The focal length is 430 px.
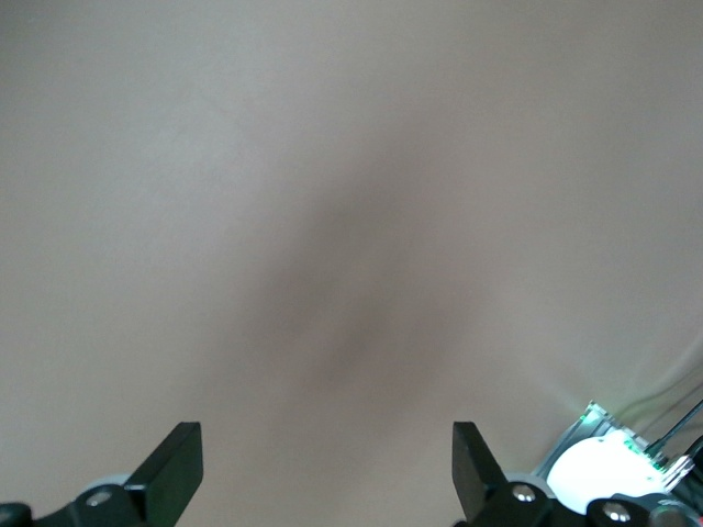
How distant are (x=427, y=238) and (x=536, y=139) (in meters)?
0.182

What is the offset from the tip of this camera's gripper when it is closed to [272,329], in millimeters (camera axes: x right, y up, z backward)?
(-85, -9, -330)

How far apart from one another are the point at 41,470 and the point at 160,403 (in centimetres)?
14.4

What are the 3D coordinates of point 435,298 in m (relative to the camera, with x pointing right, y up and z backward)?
(0.101, -0.037, -0.534)

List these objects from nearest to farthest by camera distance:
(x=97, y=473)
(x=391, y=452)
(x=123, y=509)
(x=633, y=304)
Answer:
(x=123, y=509) → (x=97, y=473) → (x=391, y=452) → (x=633, y=304)

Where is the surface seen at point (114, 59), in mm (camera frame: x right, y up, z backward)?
(-228, 198, -401)

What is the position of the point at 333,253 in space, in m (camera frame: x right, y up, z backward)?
(-0.025, 0.018, -0.491)

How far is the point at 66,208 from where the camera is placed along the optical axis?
0.417 m

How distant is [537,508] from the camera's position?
0.320ft

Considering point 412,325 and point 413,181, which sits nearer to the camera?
point 413,181

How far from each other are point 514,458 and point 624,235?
0.353m

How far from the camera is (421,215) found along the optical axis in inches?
19.90

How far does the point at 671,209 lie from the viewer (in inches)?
23.11

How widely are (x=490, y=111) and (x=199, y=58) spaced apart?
32.3cm

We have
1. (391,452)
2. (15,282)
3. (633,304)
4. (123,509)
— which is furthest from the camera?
(633,304)

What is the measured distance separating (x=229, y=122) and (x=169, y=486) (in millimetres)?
386

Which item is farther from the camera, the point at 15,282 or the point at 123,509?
the point at 15,282

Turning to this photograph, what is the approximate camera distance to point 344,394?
53.4cm

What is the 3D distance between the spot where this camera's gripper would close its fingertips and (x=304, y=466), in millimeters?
427

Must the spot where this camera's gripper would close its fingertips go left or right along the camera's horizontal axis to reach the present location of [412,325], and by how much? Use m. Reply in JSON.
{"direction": "right", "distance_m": 0.082}

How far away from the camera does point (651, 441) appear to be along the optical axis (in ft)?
2.228

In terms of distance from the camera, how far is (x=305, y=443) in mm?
536

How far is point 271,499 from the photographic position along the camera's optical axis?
542 mm

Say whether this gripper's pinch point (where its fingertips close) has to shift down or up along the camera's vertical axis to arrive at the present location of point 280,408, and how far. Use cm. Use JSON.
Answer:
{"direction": "down", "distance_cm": 10.9}

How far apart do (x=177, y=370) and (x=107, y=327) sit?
3.43 inches

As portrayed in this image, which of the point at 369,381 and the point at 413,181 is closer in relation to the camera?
the point at 413,181

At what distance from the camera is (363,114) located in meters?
0.465
